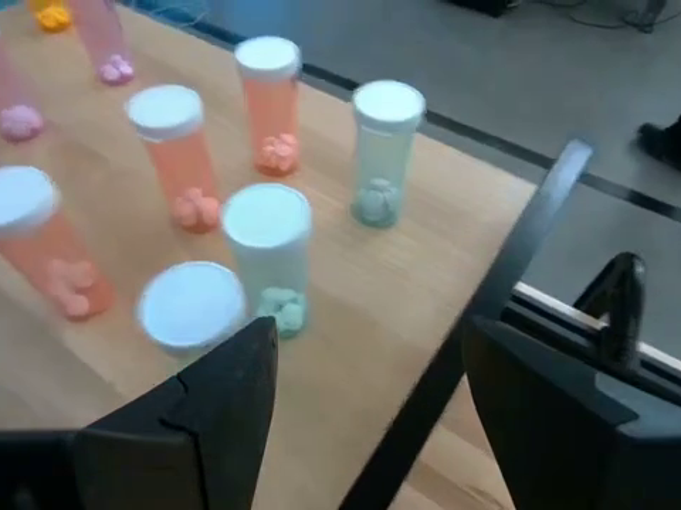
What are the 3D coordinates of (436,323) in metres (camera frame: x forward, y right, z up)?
(0.189, 0.039, -0.028)

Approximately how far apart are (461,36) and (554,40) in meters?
0.448

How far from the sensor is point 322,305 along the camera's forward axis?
192mm

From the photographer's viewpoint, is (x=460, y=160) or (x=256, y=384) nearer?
(x=256, y=384)

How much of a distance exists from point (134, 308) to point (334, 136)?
0.138 metres

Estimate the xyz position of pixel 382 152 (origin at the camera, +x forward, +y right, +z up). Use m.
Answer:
(0.181, 0.016, 0.040)

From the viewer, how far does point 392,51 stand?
7.078 ft

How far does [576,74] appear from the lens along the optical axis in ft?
6.787

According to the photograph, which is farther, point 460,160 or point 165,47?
point 165,47

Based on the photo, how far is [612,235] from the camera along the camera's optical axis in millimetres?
1483

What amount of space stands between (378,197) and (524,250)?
66mm

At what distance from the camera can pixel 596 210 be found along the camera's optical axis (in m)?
1.546

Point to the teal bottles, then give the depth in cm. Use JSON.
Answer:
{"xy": [268, 255], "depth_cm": 13.5}

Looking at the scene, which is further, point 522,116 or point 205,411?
point 522,116

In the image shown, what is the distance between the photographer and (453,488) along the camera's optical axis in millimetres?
286

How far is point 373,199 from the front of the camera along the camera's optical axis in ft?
0.675

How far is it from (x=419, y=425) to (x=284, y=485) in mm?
52

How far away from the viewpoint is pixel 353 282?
199mm
